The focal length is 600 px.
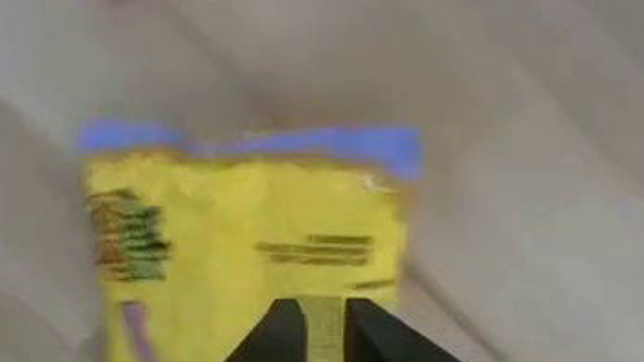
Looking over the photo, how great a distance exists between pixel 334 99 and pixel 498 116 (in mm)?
37

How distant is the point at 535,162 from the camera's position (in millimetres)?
142

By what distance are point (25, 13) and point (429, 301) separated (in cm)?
12.0

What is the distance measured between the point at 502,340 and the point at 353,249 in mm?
49

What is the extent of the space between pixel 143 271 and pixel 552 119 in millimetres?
101

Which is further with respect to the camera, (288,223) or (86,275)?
(86,275)

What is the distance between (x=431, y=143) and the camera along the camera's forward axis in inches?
5.59

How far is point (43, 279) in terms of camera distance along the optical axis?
157 millimetres

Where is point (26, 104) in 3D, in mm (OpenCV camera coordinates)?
(-73, -19, 145)

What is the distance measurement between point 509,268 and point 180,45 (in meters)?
0.09

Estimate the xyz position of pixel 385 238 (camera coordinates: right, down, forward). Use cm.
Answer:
(1.4, 1.3, 13.5)

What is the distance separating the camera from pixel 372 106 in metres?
0.14

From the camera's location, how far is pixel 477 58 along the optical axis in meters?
0.14

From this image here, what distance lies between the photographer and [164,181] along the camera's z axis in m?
0.14

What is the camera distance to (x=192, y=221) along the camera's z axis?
0.14m

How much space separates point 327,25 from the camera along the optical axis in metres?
0.14

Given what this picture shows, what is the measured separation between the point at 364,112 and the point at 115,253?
6.8 cm

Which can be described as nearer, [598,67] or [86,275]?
[598,67]

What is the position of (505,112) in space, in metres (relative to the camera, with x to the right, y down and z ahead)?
(0.041, -0.015, 0.139)

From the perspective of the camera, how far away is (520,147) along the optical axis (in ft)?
0.46
